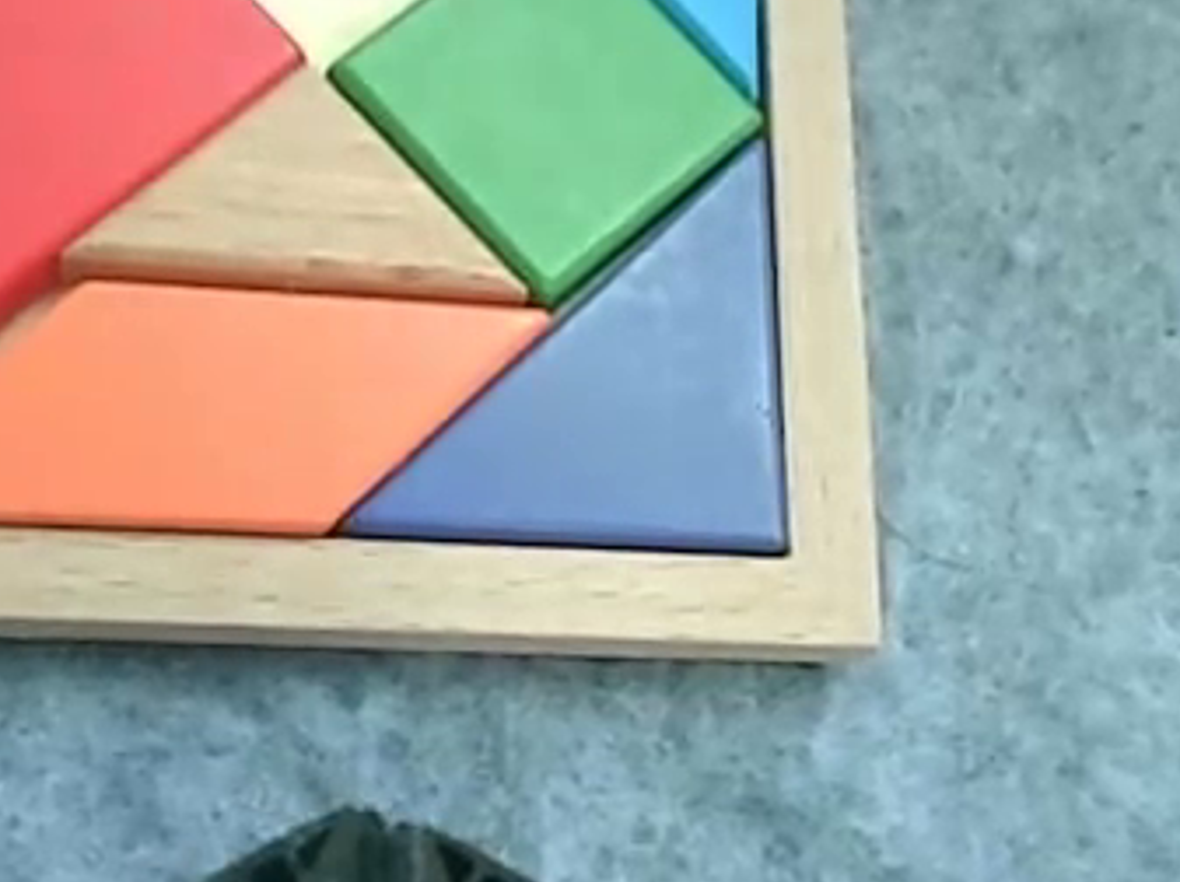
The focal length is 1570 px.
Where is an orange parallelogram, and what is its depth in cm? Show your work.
Position in the image: (183, 404)
Opposite edges: (175, 531), (185, 286)
Apparent size = √((185 − 175)² + (531 − 286)²) = 245 px
Actual size ≈ 2.6 cm
Depth = focal length × actual size ÷ apparent size = 1570 × 2.6 ÷ 245 = 16.7 cm
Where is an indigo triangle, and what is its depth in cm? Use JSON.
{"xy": [625, 383], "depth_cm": 17.3}
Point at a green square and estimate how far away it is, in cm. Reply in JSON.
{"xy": [551, 96], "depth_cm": 17.8}
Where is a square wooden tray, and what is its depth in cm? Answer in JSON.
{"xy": [271, 589], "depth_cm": 16.1}
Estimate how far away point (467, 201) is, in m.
0.17
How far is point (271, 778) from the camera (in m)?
0.17
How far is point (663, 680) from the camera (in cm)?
17.5
